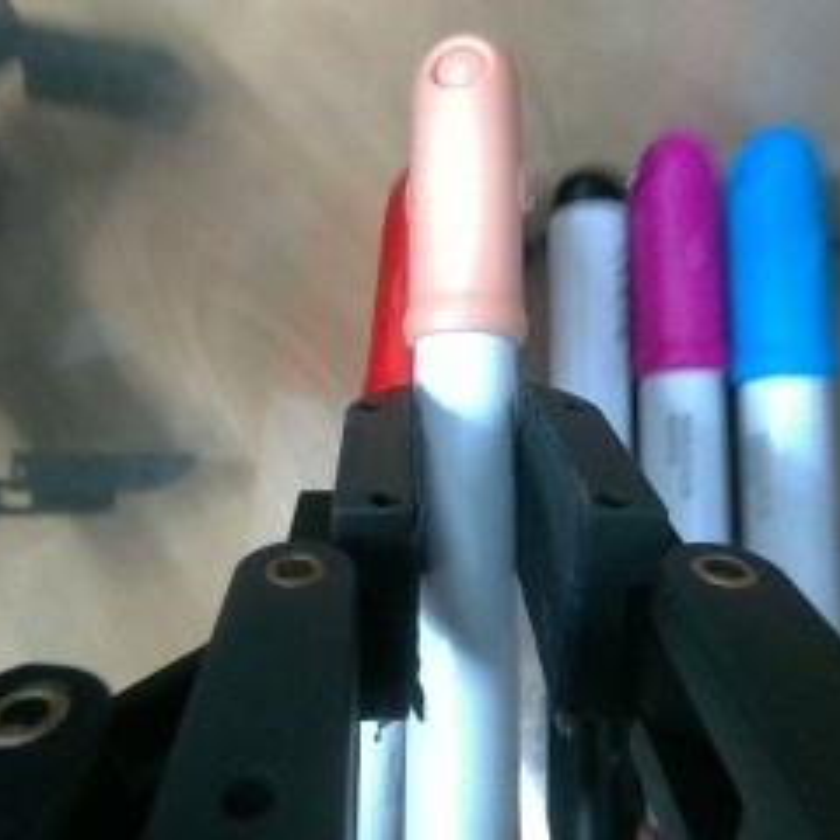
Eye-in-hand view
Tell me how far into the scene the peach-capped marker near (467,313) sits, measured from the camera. It's 9.8 cm away.
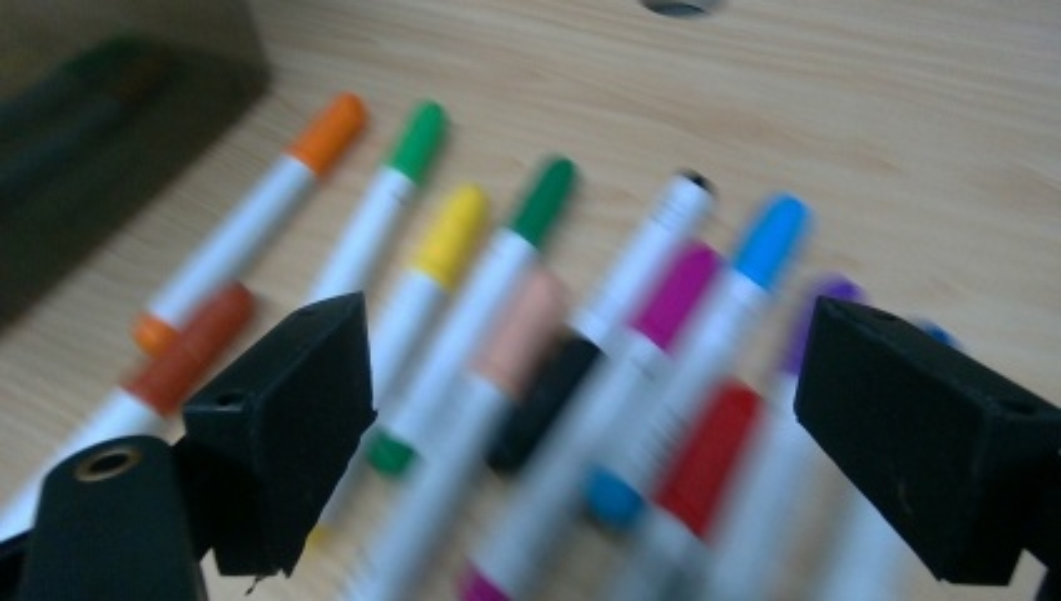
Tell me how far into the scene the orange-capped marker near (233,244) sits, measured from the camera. It's 20.1 cm away.
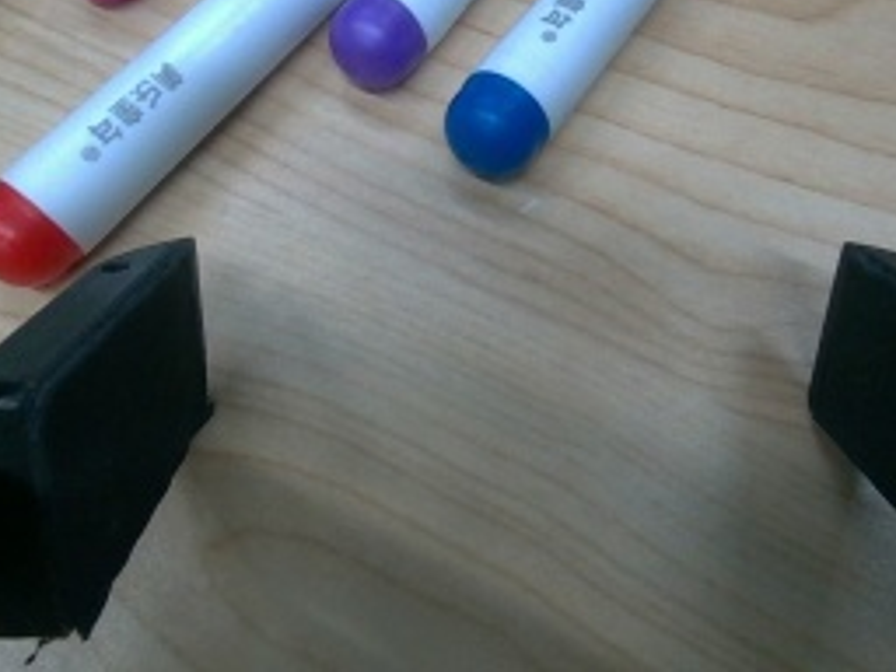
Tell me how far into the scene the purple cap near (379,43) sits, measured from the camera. It's 11.5 cm away.
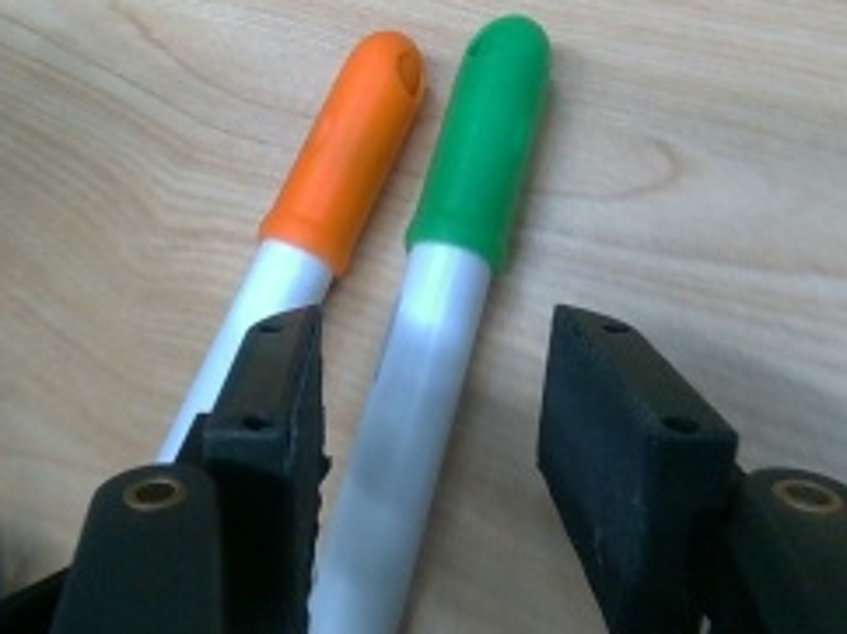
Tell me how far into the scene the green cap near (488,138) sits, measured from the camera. It's 13.0 cm away.
